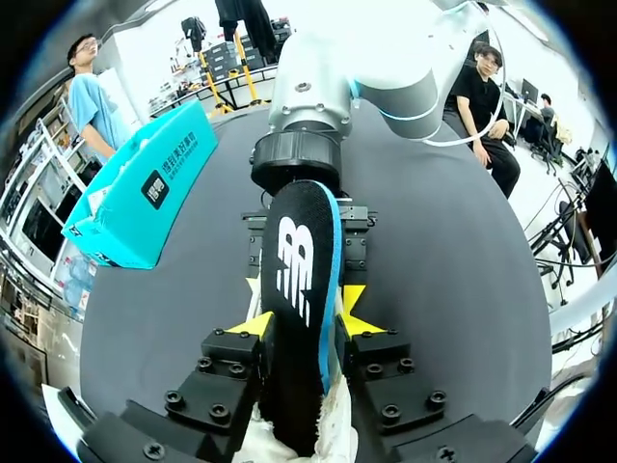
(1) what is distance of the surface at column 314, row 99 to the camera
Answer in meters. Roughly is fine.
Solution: Approx. 0.17m
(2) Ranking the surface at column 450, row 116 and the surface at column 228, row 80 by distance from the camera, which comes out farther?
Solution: The surface at column 228, row 80
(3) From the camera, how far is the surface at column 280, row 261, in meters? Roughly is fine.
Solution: Approx. 0.12m
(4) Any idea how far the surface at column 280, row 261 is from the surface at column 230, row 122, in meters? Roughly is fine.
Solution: Approx. 0.67m
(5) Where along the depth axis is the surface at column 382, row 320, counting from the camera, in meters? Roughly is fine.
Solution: Approx. 0.20m
